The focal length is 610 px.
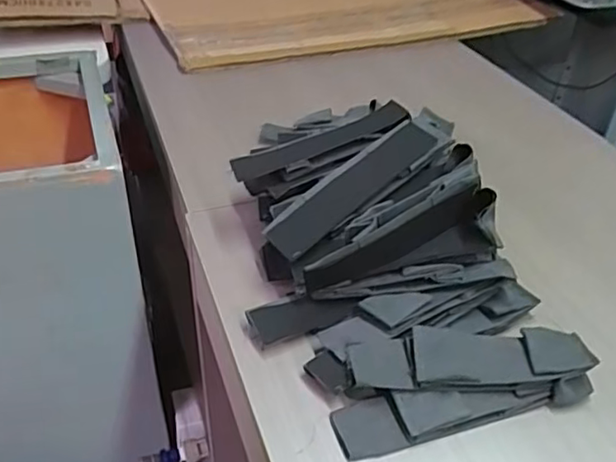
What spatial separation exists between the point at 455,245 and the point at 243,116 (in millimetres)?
566

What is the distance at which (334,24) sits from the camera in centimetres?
113.4

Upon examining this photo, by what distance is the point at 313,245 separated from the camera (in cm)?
56.3

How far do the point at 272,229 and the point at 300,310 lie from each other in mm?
79

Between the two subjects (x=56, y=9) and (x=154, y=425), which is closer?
(x=154, y=425)

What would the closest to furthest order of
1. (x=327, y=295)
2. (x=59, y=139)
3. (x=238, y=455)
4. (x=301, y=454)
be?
(x=301, y=454) → (x=327, y=295) → (x=238, y=455) → (x=59, y=139)

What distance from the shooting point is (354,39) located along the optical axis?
3.630ft

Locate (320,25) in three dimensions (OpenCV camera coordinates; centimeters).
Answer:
(2.3, -37.4, 110.9)

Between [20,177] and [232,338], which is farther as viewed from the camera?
[20,177]

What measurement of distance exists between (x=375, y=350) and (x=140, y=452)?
2.298 ft

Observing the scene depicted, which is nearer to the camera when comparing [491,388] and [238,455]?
[491,388]

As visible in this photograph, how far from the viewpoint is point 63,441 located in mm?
964

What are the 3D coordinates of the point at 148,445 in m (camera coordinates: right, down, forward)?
(-0.274, 0.368, 1.048)

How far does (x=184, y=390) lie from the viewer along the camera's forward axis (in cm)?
116.1

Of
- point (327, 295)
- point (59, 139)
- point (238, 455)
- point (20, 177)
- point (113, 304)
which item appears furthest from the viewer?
point (59, 139)

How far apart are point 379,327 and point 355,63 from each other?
2.255ft

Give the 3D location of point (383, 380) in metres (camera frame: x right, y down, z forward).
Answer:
(0.059, 0.117, 0.478)

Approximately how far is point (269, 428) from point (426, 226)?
0.733ft

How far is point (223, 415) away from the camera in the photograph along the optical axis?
1.020 metres

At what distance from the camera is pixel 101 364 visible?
919mm

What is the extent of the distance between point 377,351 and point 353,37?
2.505 feet

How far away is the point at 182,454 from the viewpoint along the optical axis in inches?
40.35

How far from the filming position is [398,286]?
0.551 meters
